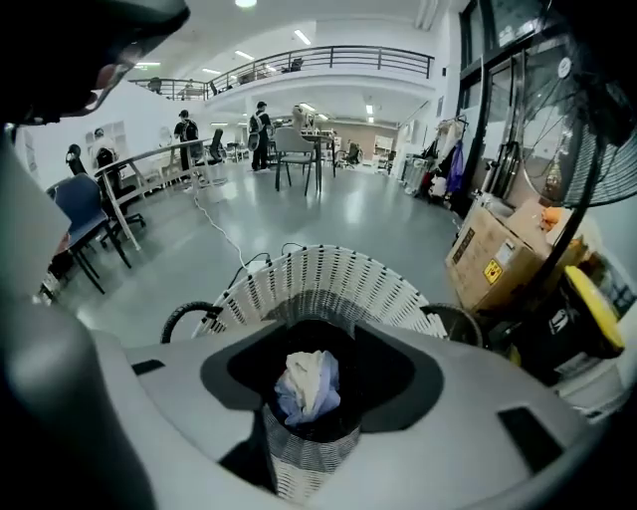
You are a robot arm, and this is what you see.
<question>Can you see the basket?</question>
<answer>yes</answer>
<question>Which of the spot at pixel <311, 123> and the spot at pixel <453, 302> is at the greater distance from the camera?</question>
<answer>the spot at pixel <311, 123></answer>
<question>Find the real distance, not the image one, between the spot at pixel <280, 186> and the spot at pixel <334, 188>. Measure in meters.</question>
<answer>approx. 0.86 m</answer>
